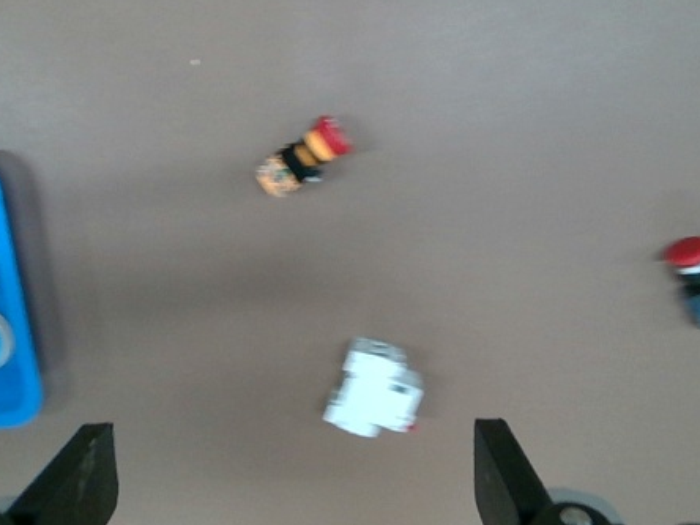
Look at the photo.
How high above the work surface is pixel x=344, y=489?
Relative to the work surface, the height of pixel x=344, y=489 is 0.0 inches.

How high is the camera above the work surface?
The camera is 20.9 inches above the work surface.

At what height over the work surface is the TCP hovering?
To bring its tips level with the work surface, the hand must descend 15.0 inches.

